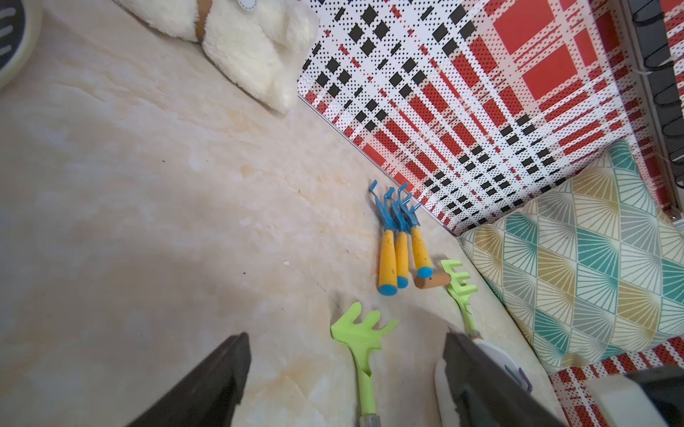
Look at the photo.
### Is it the case that the point at (559, 87) is closer to the camera than the point at (231, 50)? (yes/no)
no

### Guess how far the point at (259, 209) is from the lens. A rough figure will do.
26 cm

### Find the difference in distance from the camera, the point at (209, 89) versus the point at (67, 351). A rough figure will do.
17 cm

### depth from camera for the point at (510, 91)
A rough figure will do.
48 cm

### How far into the scene is the point at (271, 230), counting from the camera? A rough figure will do.
26 cm

### So how far is the point at (67, 351) from the point at (559, 87)? A rough figure will do.
72 cm

